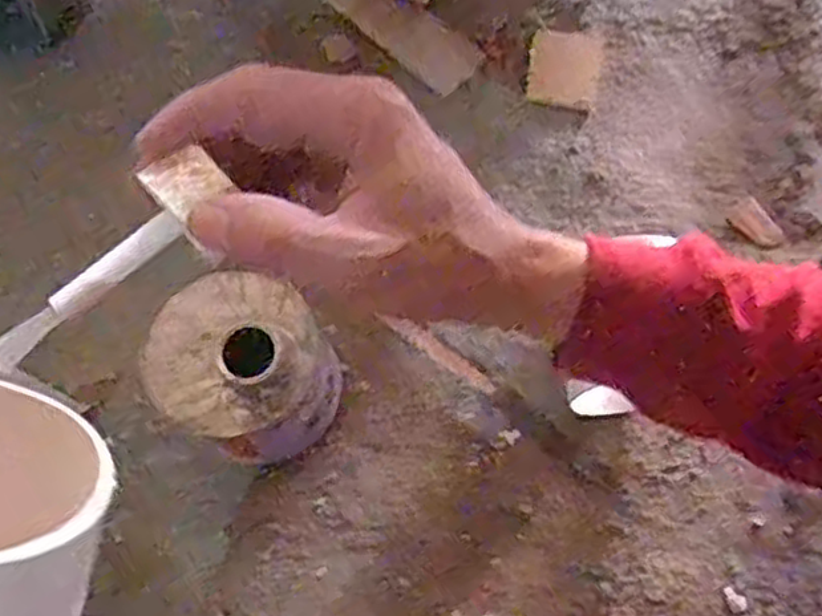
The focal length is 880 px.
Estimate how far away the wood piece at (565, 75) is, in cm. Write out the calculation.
Endpoints: (564, 31), (564, 109)
Actual span ~ 5.8 cm
Span in the image = 109 - 31 = 78 px
Distance = focal length * actual span / span in the image = 880 * 5.8 / 78 = 65.4 cm
